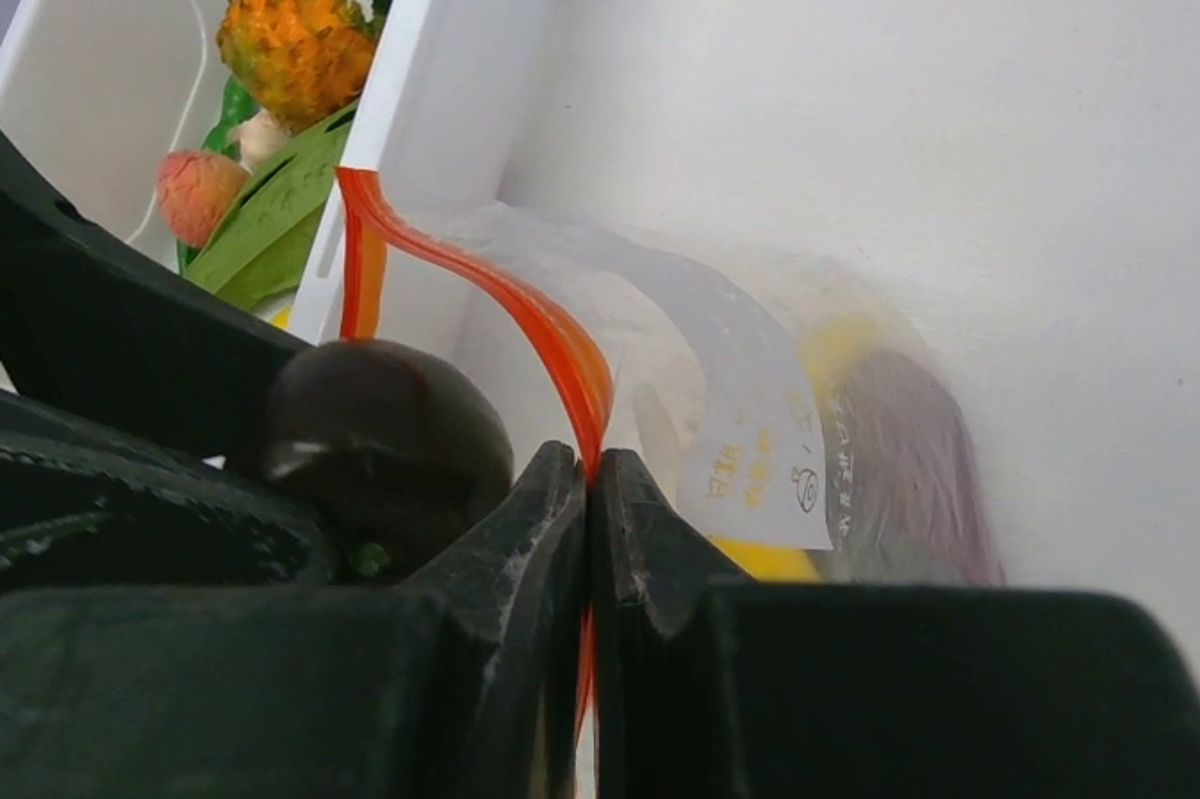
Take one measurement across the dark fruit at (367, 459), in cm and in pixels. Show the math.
Actual size ≈ 4.0 cm
Endpoints: (319, 511), (454, 369)
Apparent size = √((454 - 319)² + (511 - 369)²) = 196 px
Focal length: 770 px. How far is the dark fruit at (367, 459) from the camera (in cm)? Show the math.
Depth = focal length · actual size / apparent size = 770 · 4.0 / 196 = 15.7 cm
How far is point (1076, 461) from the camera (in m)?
0.327
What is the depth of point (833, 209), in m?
0.396
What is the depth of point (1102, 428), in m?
0.326
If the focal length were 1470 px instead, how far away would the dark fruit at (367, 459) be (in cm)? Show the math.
Depth = focal length · actual size / apparent size = 1470 · 4.0 / 196 = 30.0 cm
